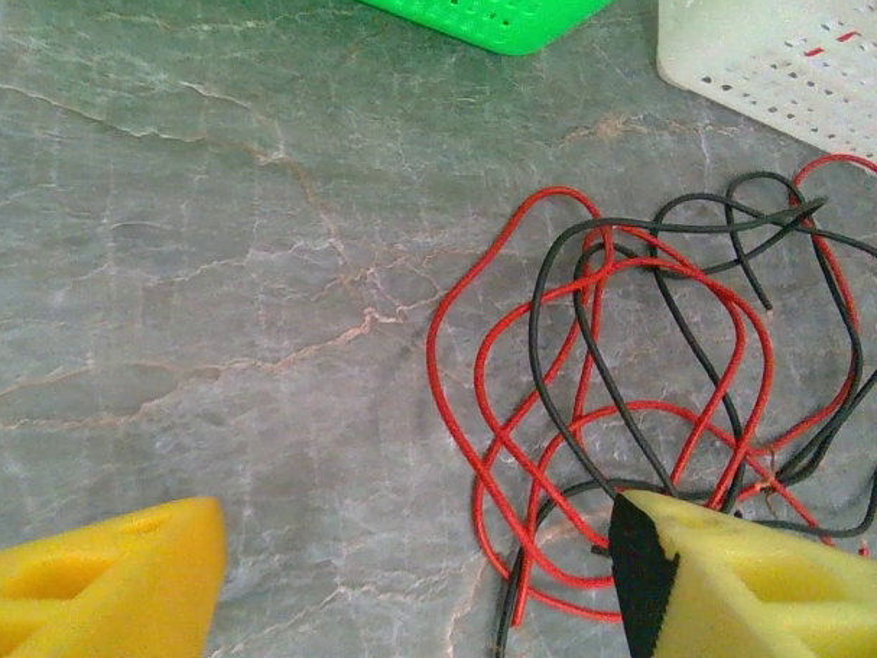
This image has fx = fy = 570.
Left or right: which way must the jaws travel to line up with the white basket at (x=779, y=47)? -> My answer: right.
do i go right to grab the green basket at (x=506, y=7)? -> Yes
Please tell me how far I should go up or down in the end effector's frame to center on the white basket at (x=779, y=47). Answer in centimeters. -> Move the gripper 6.9 cm up.
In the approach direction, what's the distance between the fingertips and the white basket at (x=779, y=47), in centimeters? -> About 18.8 cm.
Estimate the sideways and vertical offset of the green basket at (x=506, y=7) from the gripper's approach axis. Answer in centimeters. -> Move the gripper 3.2 cm right and 8.2 cm up.
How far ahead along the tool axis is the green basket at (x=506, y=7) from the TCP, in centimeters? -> Still 16.4 cm.
